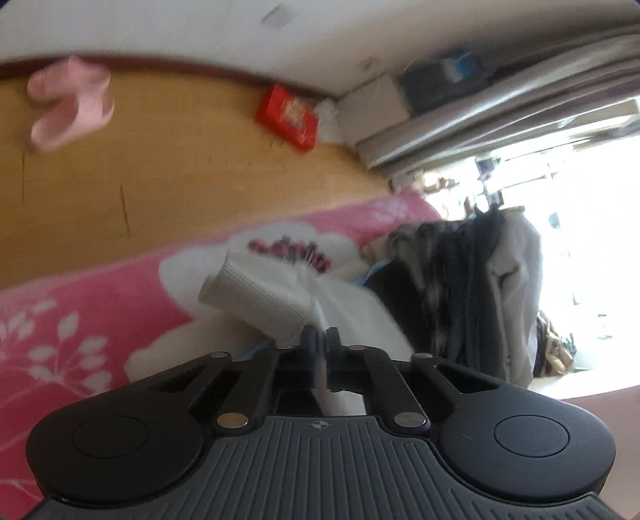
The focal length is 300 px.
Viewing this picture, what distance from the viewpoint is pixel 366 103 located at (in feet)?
4.072

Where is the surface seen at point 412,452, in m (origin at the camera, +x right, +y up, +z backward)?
(0.018, -0.038, -0.050)

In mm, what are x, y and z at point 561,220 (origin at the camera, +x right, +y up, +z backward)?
(2398, 443, -2320)

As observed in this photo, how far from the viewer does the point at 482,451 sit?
4.7cm

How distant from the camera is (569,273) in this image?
92.81 inches

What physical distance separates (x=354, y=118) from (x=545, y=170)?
90.46 inches

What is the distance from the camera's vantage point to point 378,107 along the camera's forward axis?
121.3cm

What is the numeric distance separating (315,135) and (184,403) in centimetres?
118.0

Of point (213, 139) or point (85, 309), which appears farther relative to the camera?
point (213, 139)

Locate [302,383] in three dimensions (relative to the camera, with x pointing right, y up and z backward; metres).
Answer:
(-0.007, -0.041, -0.098)

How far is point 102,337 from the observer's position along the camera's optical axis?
6.70 inches

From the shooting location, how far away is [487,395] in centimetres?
6.4

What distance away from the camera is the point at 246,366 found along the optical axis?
0.087 m

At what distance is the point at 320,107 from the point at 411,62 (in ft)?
1.528

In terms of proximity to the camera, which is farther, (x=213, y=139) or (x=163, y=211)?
(x=213, y=139)

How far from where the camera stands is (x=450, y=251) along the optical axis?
13.72 inches

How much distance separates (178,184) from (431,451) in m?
0.813

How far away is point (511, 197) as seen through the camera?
2578mm

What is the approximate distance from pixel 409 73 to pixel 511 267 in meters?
1.190

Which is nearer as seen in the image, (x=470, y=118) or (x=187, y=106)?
(x=187, y=106)

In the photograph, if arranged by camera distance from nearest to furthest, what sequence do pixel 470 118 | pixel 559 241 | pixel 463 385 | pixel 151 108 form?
pixel 463 385 < pixel 151 108 < pixel 470 118 < pixel 559 241

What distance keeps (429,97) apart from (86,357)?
4.490ft

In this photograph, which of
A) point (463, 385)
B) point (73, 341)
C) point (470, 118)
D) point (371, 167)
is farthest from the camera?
point (371, 167)
